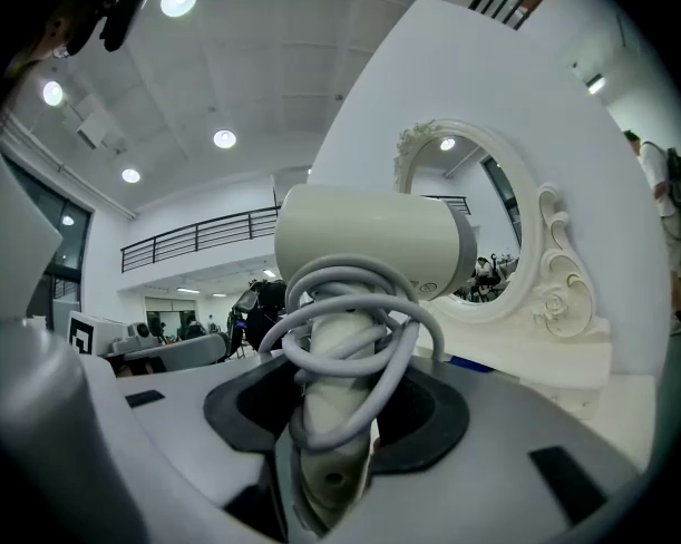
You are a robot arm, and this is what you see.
1. What's the depth to the hair dryer at (373, 245) in cm? Answer in a sentence.
The depth of the hair dryer at (373, 245) is 10 cm.
2. Which one is deeper in the image, the surface at (329, 387) or the surface at (245, 255)? Answer in a sentence.
Between the surface at (245, 255) and the surface at (329, 387), the greater distance from the camera belongs to the surface at (245, 255).
3. the surface at (192, 272) vs the surface at (349, 302), which is further away
Answer in a sentence.
Ranking the surface at (192, 272) and the surface at (349, 302) by depth, the farther comes out as the surface at (192, 272).
4. Checking: how far is the surface at (288, 126) from my camera right now in cm? Answer in a sentence.
The surface at (288, 126) is at a depth of 351 cm.
5. Give me the direct distance from the hair dryer at (373, 245) to the surface at (192, 272). Answer in cm. Answer in a sentence.
The actual distance between the hair dryer at (373, 245) and the surface at (192, 272) is close to 509 cm.
6. Checking: how far is the surface at (280, 130) from my camera right now in cm? Answer in a sentence.
In this image, the depth of the surface at (280, 130) is roughly 353 cm.
7. From the camera, how far is the surface at (258, 243) in cm? Answer in a sentence.
Seen from the camera, the surface at (258, 243) lies at a depth of 380 cm.
